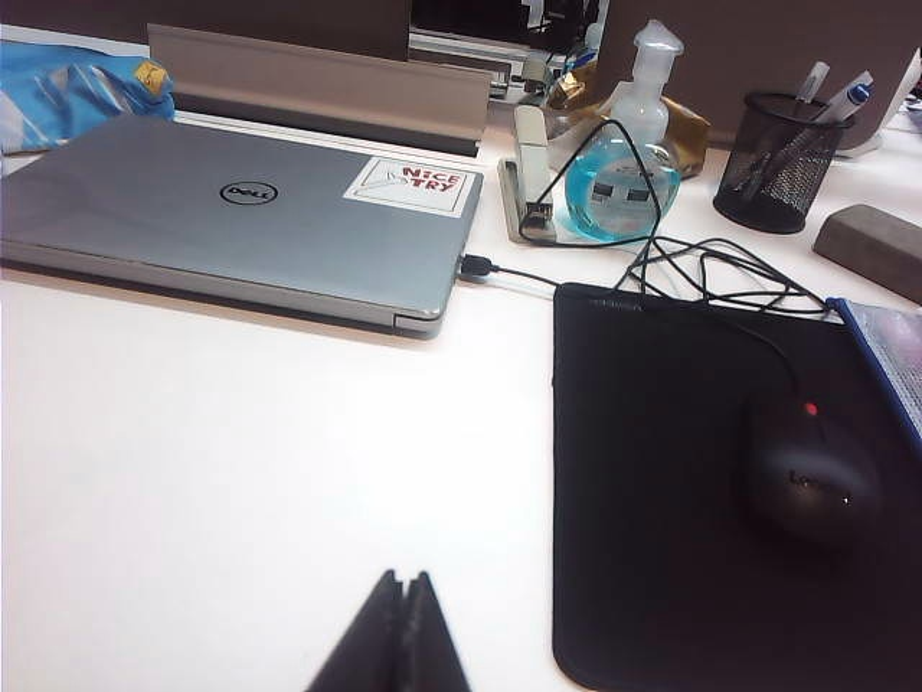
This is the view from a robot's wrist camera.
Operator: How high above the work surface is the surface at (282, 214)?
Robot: 2.2cm
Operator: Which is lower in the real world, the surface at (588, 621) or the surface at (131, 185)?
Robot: the surface at (588, 621)
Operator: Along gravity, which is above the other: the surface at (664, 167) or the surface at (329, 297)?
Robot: the surface at (664, 167)
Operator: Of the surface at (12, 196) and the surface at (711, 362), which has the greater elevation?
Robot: the surface at (12, 196)
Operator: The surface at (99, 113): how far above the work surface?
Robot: 1.9cm
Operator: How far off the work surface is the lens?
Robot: 23.8cm
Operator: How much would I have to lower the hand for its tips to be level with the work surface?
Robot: 15.1cm
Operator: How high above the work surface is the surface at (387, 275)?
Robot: 2.2cm
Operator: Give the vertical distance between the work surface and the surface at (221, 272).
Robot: 2.2cm
